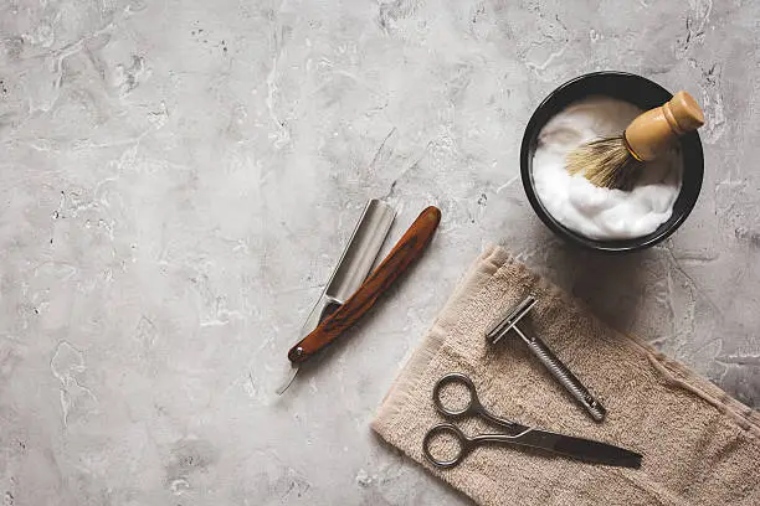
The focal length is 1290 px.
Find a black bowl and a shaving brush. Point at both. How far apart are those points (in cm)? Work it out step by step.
Black bowl: pixel (640, 99), depth ≈ 94.2 cm
Shaving brush: pixel (636, 144), depth ≈ 89.9 cm
Difference in the image plane ≈ 3.8 cm
Depth difference = 94.2 - 89.9 = 4.3 cm
Straight-line distance = sqrt(difference in the image plane^2 + depth difference^2) = sqrt(3.8^2 + 4.3^2) = 5.7 cm
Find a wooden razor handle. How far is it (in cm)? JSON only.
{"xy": [371, 287], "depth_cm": 99.4}
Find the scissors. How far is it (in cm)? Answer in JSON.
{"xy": [514, 434], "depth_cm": 98.6}
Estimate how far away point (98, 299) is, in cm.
102.6
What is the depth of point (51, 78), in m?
1.035
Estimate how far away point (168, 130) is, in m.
1.026
